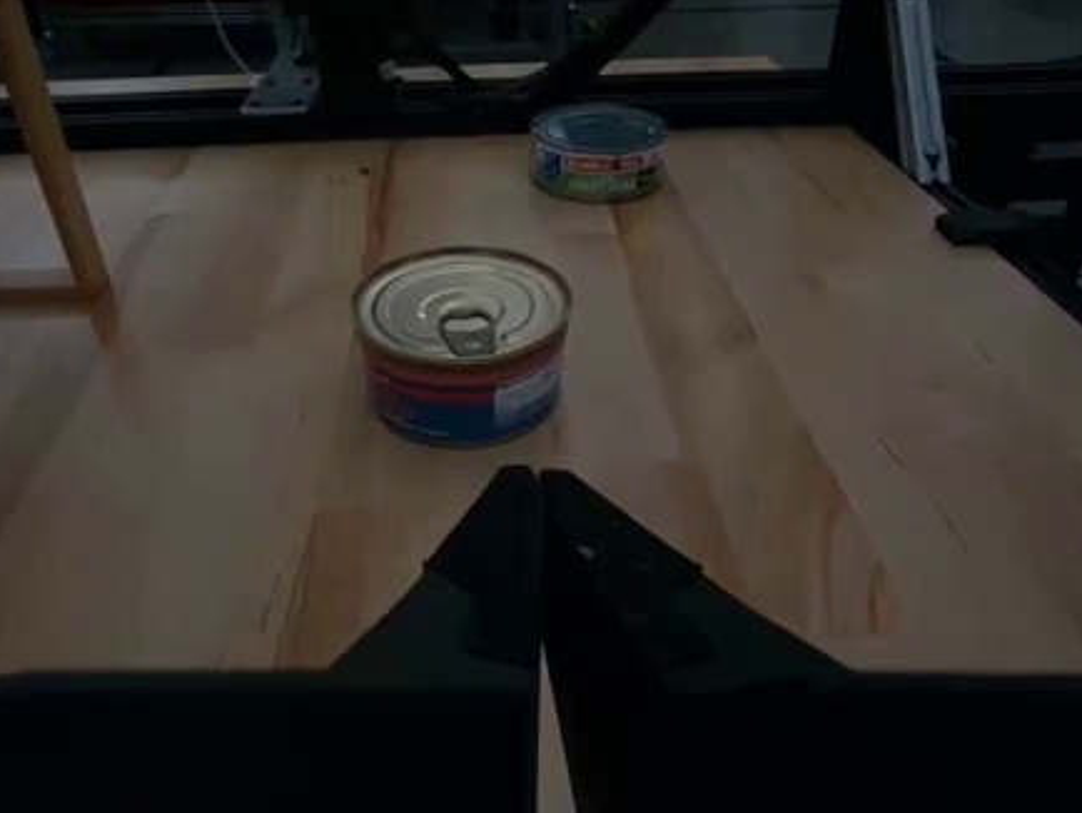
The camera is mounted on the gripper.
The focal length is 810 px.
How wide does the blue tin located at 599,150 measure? Roughly 8.0 centimeters
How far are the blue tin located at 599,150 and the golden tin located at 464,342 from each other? Roughly 23.3 centimeters
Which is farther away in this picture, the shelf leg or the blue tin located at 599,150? The blue tin
